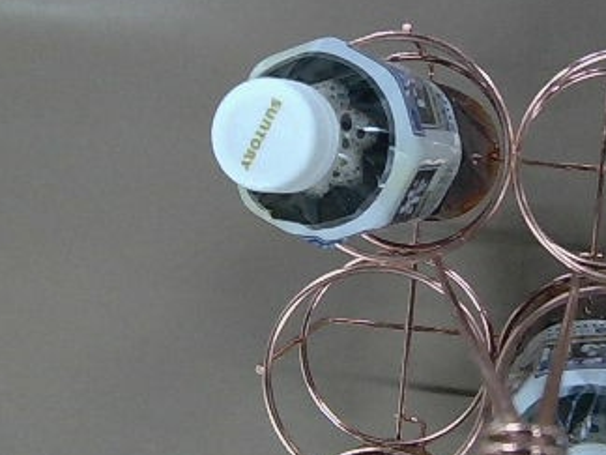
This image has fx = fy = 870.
Query: I'd like the distance from the camera to the point at (421, 332). [cm] No need to be exact. Say it as you would aloud.
Result: Fifty centimetres
Query: depth of the point at (601, 96)
[cm] No need to be exact. Say it as you would aloud.
Result: Forty-seven centimetres
Query: Estimate the depth separation of the point at (434, 66) relative to the point at (348, 206). [cm] No need to be exact. Say it as you would aloud.
Result: Twenty-one centimetres
Query: Is the point at (109, 420) more distant from the camera than 100 centimetres?
Result: No
Query: How long would a straight line from the point at (109, 420) to the point at (49, 253) be in cm? No need to be exact. Say it as you would aloud.
Result: Eleven centimetres
